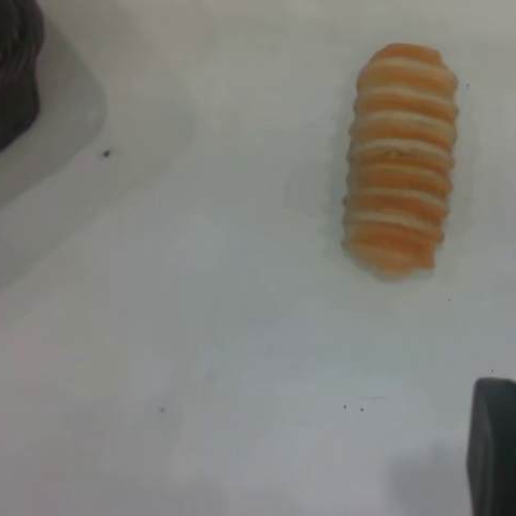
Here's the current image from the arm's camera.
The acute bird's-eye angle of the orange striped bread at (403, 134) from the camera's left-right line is 83 degrees.
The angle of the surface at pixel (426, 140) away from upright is 70 degrees.
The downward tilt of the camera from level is 70 degrees.
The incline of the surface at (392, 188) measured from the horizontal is 4 degrees.
